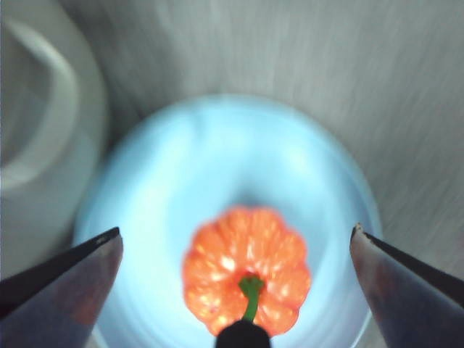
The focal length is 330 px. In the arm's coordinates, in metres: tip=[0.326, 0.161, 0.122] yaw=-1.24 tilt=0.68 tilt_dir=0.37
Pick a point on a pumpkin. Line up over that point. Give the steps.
Pumpkin: at (246, 278)
Going straight down, the gripper lands at: (239, 247)
Offset right in the image: about 0.005 m
Offset up in the image: about -0.016 m
Image right, in the arm's axes = (cos(yaw), sin(yaw)) = (cos(-1.24), sin(-1.24)) = (0.325, -0.946)
Image up, in the arm's axes = (-sin(yaw), cos(yaw)) = (0.946, 0.325)
Move = offset right * image right + offset up * image up = 0.005 * (0.325, -0.946) + (-0.016) * (0.946, 0.325) = (-0.014, -0.010) m
Goal = tip + move = (0.326, 0.161) + (-0.014, -0.010) = (0.312, 0.151) m
Distance to move = sqrt((-0.014)^2 + (-0.010)^2) = 0.017 m
Already lined up (within 0.02 m)? 0.017 < 0.02, so yes
